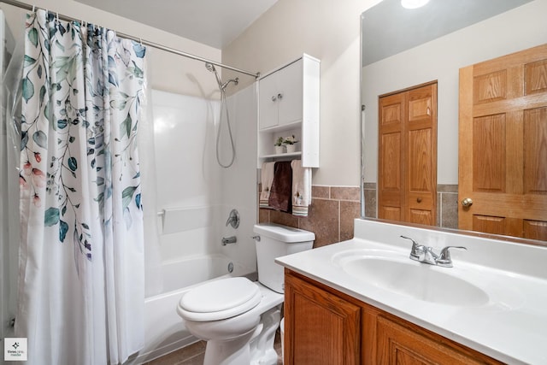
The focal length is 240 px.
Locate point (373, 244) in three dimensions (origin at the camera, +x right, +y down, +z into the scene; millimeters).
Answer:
(484, 299, 1180)

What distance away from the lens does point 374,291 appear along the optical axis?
2.27 feet

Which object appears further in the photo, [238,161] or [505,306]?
[238,161]

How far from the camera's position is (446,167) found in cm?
98

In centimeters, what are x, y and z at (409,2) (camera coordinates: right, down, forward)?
(63, -84, 112)

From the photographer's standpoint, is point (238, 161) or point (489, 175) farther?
point (238, 161)

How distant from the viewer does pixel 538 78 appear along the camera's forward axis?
80cm

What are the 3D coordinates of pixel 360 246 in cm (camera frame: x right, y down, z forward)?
(41, 31, 116)

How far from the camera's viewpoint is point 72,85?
123 centimetres

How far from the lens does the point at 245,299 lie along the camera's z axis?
1.28 metres

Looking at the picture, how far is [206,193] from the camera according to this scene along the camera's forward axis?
244 centimetres

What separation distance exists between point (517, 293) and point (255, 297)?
106 centimetres

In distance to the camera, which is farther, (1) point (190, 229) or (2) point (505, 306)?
(1) point (190, 229)

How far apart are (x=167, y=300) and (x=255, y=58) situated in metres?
1.94

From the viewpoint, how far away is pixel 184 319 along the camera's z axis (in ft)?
3.96

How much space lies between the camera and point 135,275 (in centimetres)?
139

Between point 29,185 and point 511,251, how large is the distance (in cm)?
199

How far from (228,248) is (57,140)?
155cm

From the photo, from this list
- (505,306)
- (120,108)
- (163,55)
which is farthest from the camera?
(163,55)

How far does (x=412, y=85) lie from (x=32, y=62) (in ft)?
5.81

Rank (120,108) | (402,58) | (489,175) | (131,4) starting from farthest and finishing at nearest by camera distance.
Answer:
(131,4) > (120,108) > (402,58) > (489,175)

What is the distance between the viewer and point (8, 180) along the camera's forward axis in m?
1.22

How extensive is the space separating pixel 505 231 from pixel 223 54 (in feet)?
8.64
